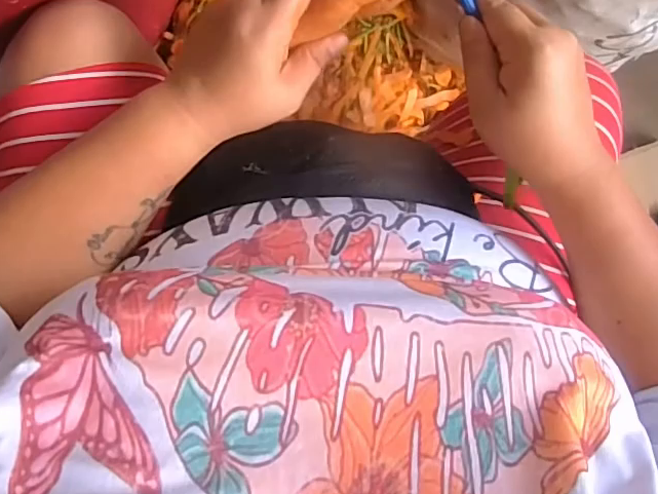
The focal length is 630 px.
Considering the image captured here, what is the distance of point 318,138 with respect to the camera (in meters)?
0.42

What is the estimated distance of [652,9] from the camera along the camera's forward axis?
1.981 feet

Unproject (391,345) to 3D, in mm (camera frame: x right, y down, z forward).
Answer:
(27, 43, 270)

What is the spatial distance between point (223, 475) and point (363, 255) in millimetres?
152

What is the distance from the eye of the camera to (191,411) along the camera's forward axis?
0.798 ft

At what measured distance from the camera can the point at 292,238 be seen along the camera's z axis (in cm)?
35.3

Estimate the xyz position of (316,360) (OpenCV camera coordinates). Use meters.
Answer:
(-0.005, 0.048, 0.263)

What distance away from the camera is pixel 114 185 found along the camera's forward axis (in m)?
0.36

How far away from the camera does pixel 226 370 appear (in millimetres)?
255

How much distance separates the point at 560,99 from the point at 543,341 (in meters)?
0.15

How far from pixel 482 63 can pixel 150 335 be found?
24.2 cm

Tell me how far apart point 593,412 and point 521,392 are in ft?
0.13

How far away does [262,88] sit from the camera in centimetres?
37.8

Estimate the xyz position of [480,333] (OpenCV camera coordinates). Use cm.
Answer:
(6.7, 3.9, 27.3)

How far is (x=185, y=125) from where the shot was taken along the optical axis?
0.38m

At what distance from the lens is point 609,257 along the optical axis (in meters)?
0.37
